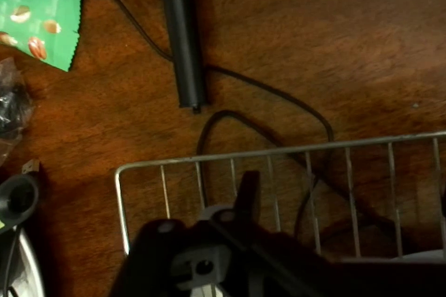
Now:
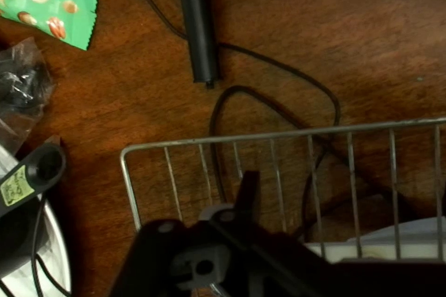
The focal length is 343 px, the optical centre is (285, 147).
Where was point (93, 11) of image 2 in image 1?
[76, 31]
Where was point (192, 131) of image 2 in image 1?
[178, 157]
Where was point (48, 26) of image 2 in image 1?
[28, 46]
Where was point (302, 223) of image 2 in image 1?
hidden
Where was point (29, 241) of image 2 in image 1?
[2, 273]
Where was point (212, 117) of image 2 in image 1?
[199, 142]
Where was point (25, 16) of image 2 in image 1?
[3, 36]
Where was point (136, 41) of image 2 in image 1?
[121, 62]
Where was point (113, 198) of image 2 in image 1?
[95, 226]
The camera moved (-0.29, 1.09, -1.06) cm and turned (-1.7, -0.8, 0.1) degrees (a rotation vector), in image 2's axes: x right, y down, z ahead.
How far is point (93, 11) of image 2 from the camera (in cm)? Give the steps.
In image 1: (76, 31)
Lens distortion: small
With the camera's turn undone = (76, 31) rotated by (1.7, 0.8, -0.1) degrees = (80, 21)
Parallax in x = 80 - 93 = -13 px
Pixels from centre = 80 - 285 = -205 px
Depth = (focal length × move right - pixels from centre × move ahead) / parallax = (343 × (-0.29) - (-205) × (-1.06)) / (-13) = (-99.47 - 217.3) / (-13) = -316.77 / (-13) = 24.4 cm
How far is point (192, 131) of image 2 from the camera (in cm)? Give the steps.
In image 1: (178, 157)
Lens distortion: small
With the camera's turn undone = (178, 157) rotated by (1.7, 0.8, -0.1) degrees = (183, 147)
Parallax in y = 147 - 131 = 16 px
Pixels from centre = 147 - 147 = 0 px
Depth = (focal length × move down - pixels from centre × move ahead) / parallax = (343 × 1.09 - 0 × (-1.06)) / 16 = (373.87 - 0) / 16 = 373.87 / 16 = 23.4 cm
